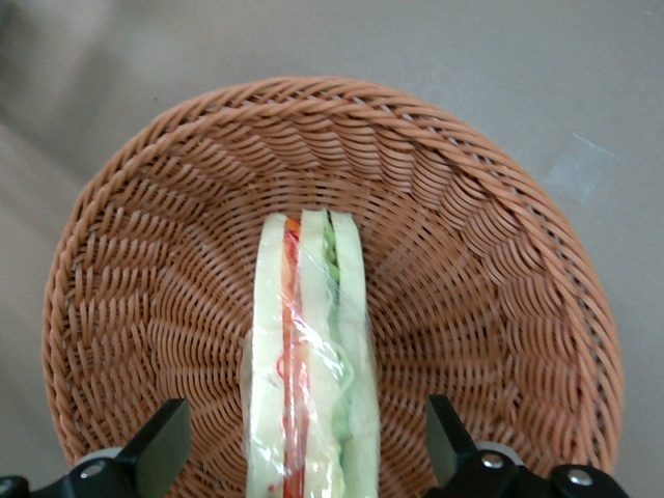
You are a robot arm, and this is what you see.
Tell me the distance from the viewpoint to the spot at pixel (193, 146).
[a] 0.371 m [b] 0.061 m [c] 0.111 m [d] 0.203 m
[d]
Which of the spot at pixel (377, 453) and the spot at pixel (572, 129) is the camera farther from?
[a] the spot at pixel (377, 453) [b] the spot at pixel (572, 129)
[b]
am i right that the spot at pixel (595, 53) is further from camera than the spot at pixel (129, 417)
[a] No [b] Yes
[a]
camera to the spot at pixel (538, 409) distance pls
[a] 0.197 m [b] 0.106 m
[a]
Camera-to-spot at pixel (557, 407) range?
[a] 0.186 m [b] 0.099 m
[a]
